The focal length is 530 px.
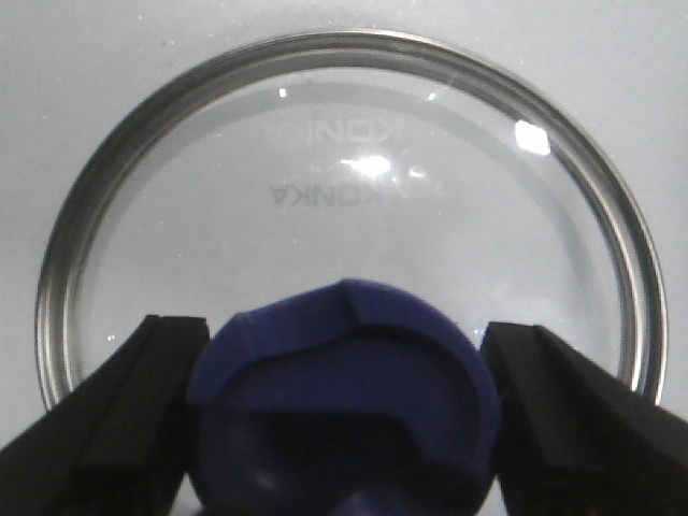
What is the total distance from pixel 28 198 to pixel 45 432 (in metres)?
0.105

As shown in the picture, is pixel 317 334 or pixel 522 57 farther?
pixel 522 57

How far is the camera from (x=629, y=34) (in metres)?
0.157

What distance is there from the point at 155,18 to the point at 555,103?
0.385 feet

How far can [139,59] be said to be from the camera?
15.5 cm

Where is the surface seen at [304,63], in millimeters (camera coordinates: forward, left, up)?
(148, 11, 48)

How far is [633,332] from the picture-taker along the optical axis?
0.151m

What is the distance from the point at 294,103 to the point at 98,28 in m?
0.060

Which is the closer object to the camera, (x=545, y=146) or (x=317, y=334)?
(x=317, y=334)

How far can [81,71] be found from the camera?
6.08 inches

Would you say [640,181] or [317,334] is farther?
[640,181]

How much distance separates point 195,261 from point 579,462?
115 millimetres

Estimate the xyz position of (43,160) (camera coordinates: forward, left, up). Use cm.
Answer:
(15.7, 8.9, 2.2)

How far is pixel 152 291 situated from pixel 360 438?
0.096m

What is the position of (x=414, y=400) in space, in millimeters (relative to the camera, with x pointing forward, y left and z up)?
(85, -11, -27)

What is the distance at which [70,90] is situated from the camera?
155 mm

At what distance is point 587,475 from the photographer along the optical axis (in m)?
0.076

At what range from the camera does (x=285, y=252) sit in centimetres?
16.2

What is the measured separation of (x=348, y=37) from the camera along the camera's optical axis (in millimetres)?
148

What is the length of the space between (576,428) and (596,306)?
3.48 inches

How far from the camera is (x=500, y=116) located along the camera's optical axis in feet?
0.507
